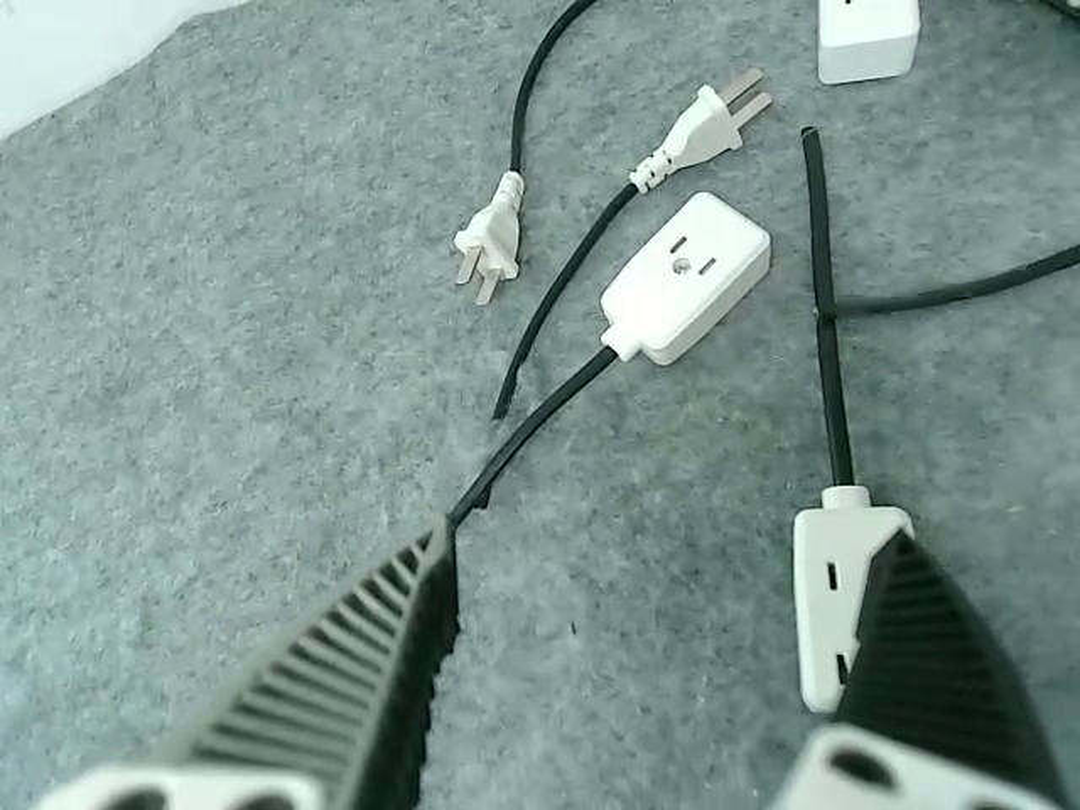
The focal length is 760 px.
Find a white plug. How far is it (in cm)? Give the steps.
Pixel: (868, 37)
Opposite edges: (819, 42), (917, 42)
Span in the image = 917 − 819 = 98 px
Actual span ≈ 3.2 cm
Depth = focal length × actual span ÷ span in the image = 760 × 3.2 ÷ 98 = 24.8 cm
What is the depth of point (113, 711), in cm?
25.8
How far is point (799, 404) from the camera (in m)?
0.232
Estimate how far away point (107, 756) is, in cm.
25.2
